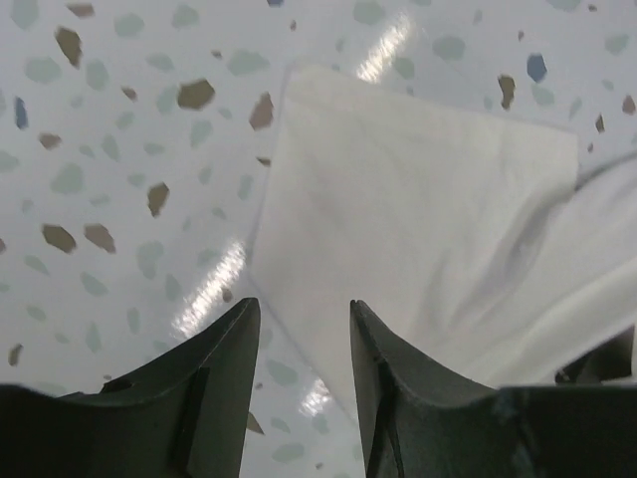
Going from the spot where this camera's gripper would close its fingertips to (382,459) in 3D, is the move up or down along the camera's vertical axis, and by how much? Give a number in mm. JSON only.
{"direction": "down", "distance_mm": 17}

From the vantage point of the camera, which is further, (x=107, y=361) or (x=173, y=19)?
(x=107, y=361)

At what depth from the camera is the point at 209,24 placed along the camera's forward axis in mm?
208

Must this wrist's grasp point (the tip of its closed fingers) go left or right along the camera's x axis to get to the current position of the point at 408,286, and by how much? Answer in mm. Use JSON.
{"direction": "right", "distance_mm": 59}

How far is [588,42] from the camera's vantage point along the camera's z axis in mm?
224

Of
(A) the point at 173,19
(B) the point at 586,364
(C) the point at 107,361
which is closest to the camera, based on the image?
(A) the point at 173,19

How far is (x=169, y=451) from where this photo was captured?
6.0 centimetres

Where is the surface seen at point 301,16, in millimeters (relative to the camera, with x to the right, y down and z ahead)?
(-13, -124, 211)

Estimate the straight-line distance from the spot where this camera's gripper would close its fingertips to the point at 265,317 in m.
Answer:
0.089

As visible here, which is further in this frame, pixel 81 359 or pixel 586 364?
pixel 586 364

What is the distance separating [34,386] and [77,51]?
0.631 ft

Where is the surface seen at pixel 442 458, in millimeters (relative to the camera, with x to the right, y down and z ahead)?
(15, 27, 49)

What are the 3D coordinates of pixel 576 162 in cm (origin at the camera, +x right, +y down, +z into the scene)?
(15.3, -4.8, 23.3)

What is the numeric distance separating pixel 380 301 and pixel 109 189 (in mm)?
168

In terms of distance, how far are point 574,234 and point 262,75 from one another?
0.210 m

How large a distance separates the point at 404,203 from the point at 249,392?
5.66 inches

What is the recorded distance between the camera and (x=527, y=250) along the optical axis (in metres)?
0.238

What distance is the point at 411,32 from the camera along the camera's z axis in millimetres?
216

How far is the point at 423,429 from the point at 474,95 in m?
0.219

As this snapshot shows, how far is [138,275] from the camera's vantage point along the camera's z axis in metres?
0.222

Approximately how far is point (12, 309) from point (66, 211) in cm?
6.5

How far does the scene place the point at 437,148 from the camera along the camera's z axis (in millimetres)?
226

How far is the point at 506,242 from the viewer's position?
0.774 ft

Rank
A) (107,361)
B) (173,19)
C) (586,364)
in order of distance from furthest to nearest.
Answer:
1. (586,364)
2. (107,361)
3. (173,19)

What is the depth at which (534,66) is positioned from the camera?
8.81 inches

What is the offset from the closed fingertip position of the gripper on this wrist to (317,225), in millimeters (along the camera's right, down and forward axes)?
(4, -34, 78)

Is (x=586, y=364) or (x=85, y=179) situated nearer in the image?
(x=85, y=179)
